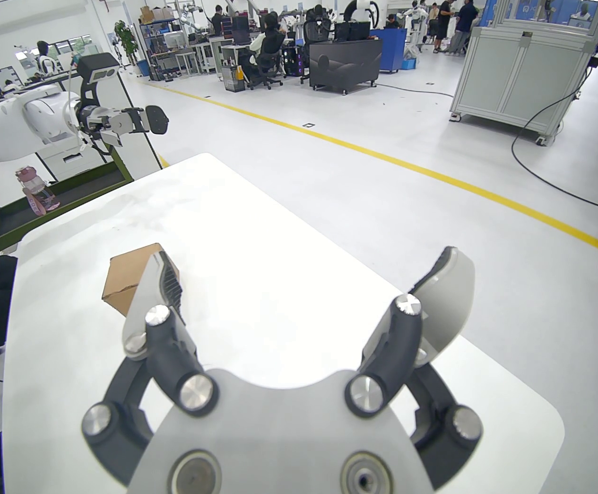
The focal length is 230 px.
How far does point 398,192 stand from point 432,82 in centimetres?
312.6

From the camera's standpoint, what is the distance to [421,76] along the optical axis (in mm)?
3469

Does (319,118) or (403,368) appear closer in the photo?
(403,368)

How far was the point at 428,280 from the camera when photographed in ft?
0.282

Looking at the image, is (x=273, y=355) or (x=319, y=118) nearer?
(x=273, y=355)

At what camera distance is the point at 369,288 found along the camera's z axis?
376 mm

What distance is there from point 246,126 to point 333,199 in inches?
65.22

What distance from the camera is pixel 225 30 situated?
2.733 meters

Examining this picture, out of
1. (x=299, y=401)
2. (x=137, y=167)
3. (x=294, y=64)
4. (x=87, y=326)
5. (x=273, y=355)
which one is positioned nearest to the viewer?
(x=299, y=401)

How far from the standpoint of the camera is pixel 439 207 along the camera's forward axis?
141.8 cm

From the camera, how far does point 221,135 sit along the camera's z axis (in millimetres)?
2365

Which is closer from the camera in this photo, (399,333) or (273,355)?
(399,333)

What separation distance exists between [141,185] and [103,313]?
0.415 meters

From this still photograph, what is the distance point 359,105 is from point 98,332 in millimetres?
3305

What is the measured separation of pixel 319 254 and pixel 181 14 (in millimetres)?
4893

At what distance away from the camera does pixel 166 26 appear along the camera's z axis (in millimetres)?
3090

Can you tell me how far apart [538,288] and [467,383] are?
1167 mm

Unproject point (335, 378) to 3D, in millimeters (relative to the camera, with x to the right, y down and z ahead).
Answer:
(11, 39, 68)

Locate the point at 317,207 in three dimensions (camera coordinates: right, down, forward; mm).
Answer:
(126, -267, 1489)

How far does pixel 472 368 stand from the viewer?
284mm

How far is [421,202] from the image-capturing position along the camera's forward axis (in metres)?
1.466

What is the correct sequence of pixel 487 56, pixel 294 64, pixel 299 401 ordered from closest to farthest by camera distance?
pixel 299 401, pixel 487 56, pixel 294 64

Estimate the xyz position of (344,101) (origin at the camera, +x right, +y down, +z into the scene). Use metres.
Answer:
(0.626, -1.972, 2.890)
